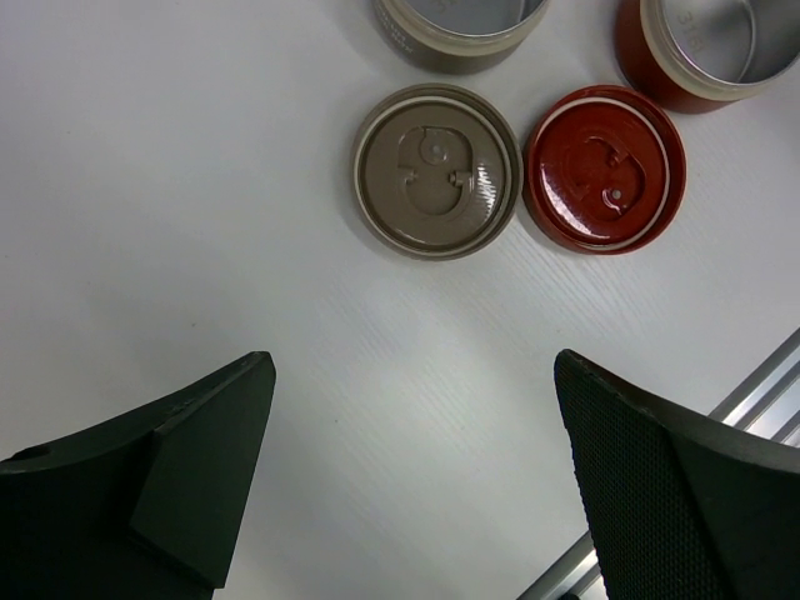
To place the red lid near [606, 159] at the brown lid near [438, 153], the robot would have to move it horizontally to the left in the image.
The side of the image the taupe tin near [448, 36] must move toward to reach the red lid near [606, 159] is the right.
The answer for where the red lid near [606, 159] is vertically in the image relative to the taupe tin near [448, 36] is down.
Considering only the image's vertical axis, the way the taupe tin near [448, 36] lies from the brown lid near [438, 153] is up.
